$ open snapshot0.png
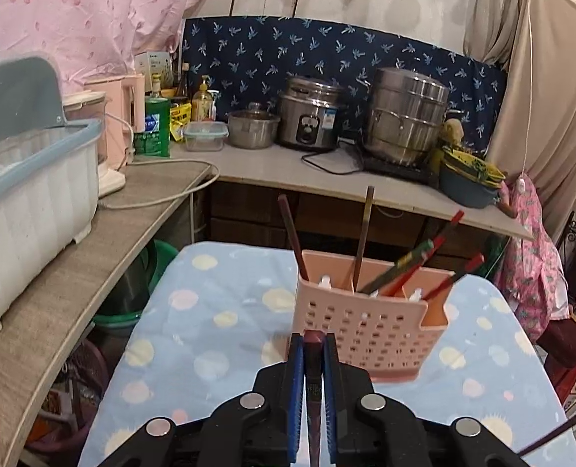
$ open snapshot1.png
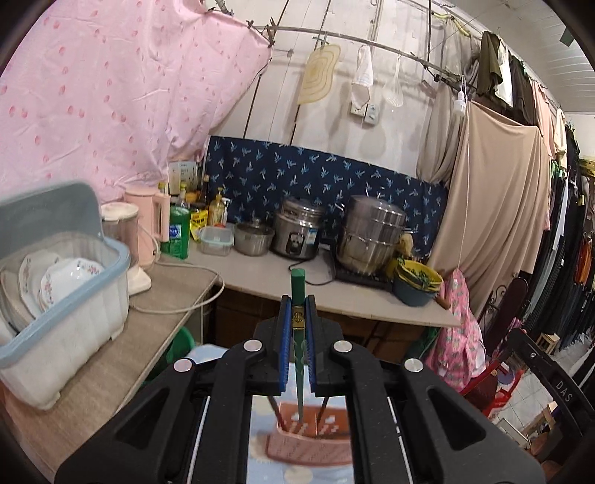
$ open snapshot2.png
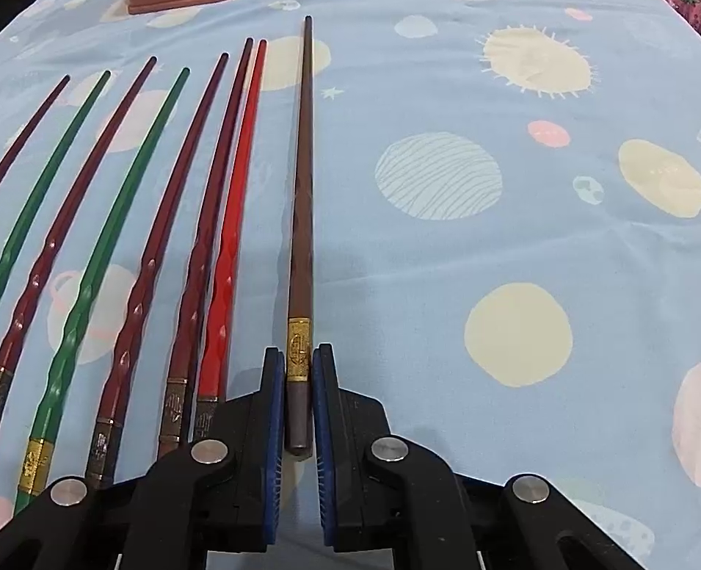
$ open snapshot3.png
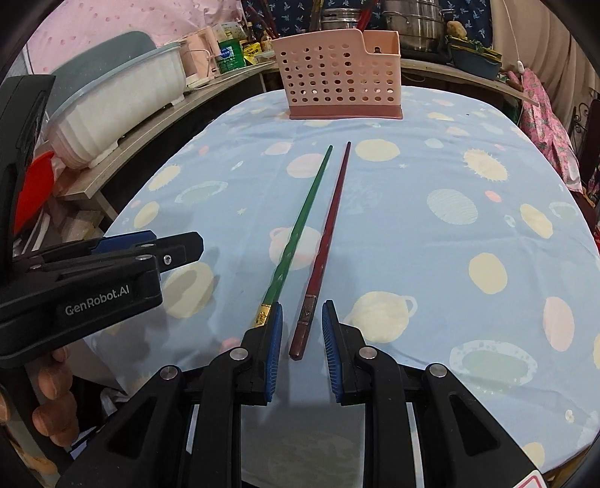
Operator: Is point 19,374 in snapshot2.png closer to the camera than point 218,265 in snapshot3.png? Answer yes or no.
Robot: yes
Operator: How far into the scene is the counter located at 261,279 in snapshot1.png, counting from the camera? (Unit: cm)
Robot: 84.1 centimeters
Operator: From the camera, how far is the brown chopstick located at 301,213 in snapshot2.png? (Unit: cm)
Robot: 16.2 centimeters
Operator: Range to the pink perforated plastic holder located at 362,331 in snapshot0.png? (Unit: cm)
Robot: 31.2 centimeters
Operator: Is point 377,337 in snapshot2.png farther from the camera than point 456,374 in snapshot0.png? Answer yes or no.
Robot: no
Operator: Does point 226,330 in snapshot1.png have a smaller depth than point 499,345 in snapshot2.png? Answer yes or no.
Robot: no
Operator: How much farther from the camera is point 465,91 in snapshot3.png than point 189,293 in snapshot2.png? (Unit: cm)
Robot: 43.0 centimeters
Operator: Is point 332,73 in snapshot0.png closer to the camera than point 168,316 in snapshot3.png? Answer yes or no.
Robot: no
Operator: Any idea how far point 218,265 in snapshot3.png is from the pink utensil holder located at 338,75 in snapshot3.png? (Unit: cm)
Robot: 29.8 centimeters
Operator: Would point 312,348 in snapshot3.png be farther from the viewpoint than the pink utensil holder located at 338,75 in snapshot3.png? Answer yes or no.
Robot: no
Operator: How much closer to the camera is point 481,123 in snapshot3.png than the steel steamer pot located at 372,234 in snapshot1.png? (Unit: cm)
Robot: 65.5 centimeters
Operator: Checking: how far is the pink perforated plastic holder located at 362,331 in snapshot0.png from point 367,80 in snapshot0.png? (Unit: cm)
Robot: 115.4 centimeters
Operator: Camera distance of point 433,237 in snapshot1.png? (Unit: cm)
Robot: 116.4 centimeters
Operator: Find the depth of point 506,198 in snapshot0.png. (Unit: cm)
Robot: 105.6 centimeters
